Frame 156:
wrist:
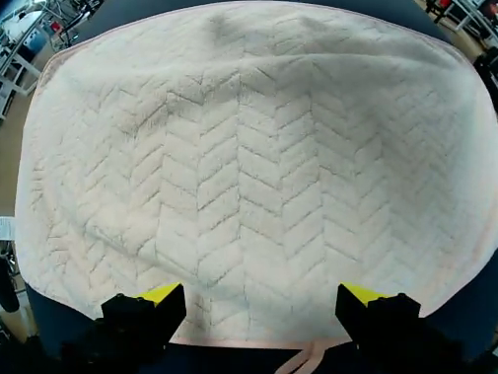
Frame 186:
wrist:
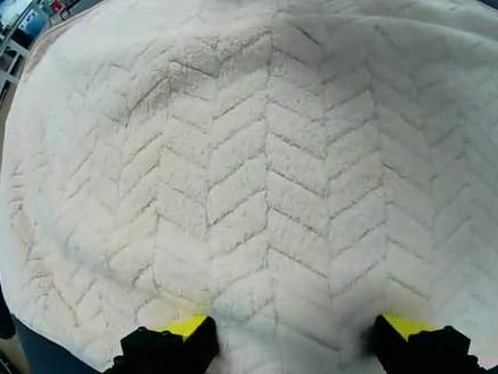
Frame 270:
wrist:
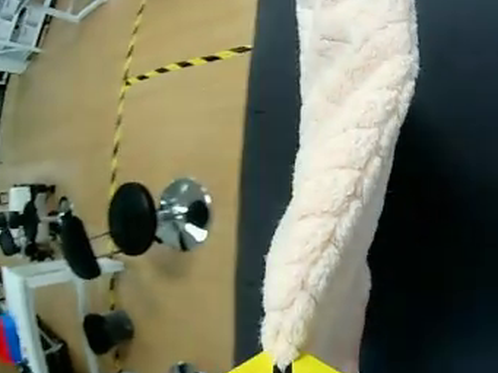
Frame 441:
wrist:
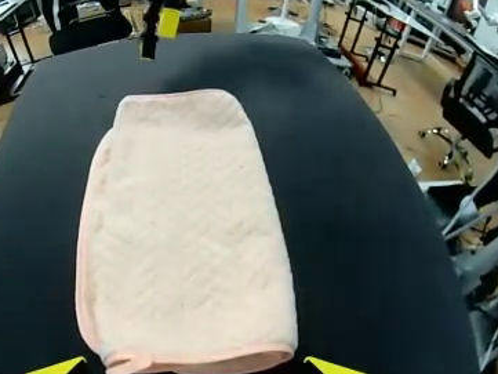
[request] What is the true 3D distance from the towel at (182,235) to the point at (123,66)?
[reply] 16.0 in.
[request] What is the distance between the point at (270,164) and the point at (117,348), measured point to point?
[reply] 10.9 in.
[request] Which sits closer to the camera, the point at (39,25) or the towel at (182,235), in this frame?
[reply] The towel at (182,235).
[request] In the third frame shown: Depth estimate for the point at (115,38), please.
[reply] 73.3 in.
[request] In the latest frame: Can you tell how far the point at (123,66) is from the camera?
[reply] 19.8 in.
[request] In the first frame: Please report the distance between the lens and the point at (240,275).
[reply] 4.3 in.
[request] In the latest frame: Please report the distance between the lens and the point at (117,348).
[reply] 7.1 in.
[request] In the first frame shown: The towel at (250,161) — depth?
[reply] 4.8 in.
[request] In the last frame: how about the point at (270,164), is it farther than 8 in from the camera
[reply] Yes.
